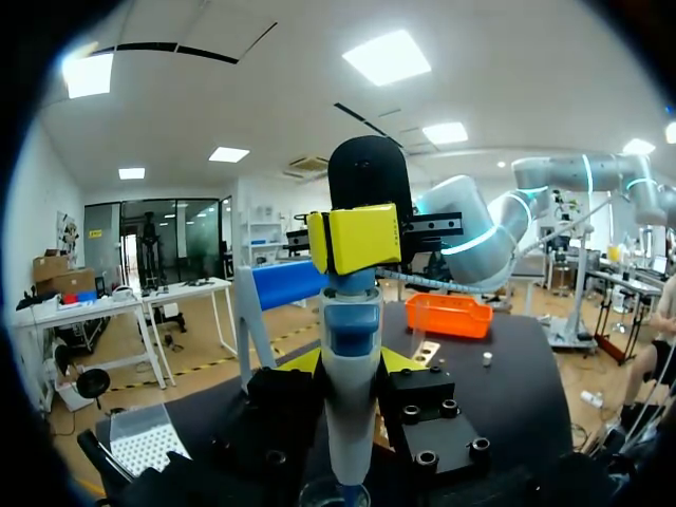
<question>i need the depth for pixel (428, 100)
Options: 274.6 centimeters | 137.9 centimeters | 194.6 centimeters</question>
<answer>194.6 centimeters</answer>
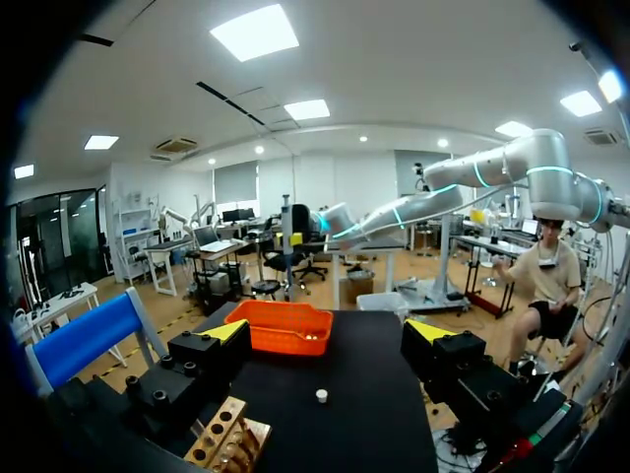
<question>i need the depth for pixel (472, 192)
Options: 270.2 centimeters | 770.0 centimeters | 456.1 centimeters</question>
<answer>456.1 centimeters</answer>
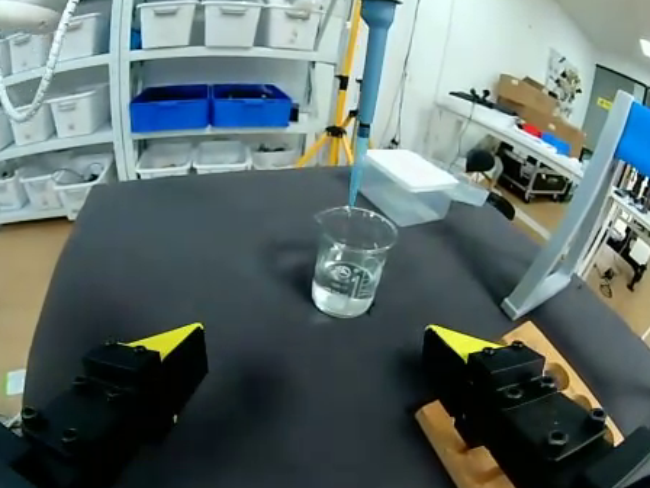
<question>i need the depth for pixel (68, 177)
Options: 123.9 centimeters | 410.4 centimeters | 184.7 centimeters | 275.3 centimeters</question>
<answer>123.9 centimeters</answer>
